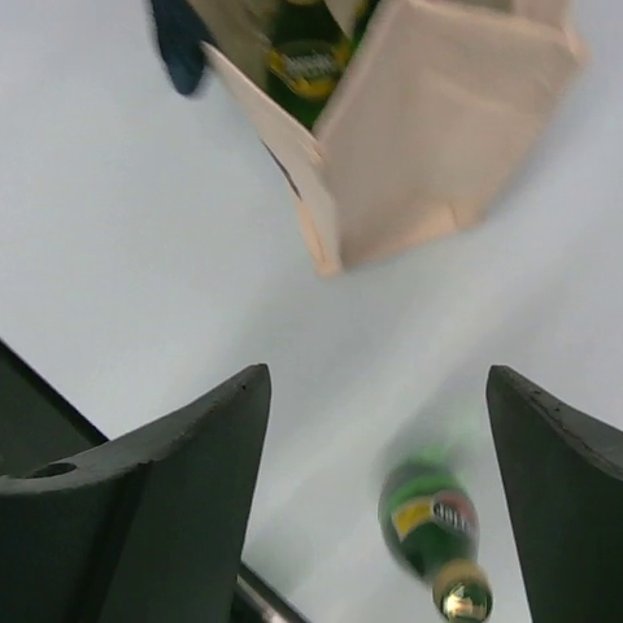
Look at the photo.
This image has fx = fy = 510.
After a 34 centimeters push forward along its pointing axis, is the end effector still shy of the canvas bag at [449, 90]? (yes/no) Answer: no
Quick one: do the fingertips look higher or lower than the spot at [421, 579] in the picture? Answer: The fingertips are higher in the picture.
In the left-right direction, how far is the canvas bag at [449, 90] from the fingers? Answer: The horizontal offset in the image from the tool tip to the canvas bag at [449, 90] is 3.3 centimeters to the right.
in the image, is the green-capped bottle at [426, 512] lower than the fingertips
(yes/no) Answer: Yes.
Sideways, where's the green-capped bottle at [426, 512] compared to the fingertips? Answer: Lining my fingers up with the green-capped bottle at [426, 512] takes a sideways move of 2.8 centimeters to the right.
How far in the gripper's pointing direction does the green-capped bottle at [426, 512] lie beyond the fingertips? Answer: The forward distance from the fingertips along the tool axis to the green-capped bottle at [426, 512] is 1.9 centimeters.
